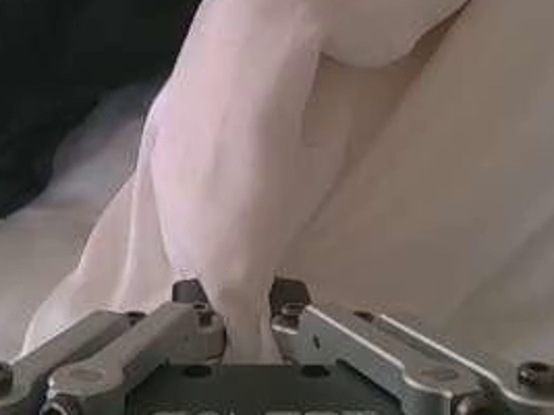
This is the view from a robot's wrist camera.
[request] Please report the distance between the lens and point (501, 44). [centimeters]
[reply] 27.7 cm
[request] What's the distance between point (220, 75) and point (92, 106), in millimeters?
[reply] 238 mm
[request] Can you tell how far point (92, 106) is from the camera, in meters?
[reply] 0.448 m
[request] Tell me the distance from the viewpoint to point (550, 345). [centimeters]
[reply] 33.0 cm
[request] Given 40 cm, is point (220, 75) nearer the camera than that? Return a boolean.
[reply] true
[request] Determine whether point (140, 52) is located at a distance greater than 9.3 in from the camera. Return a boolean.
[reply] true
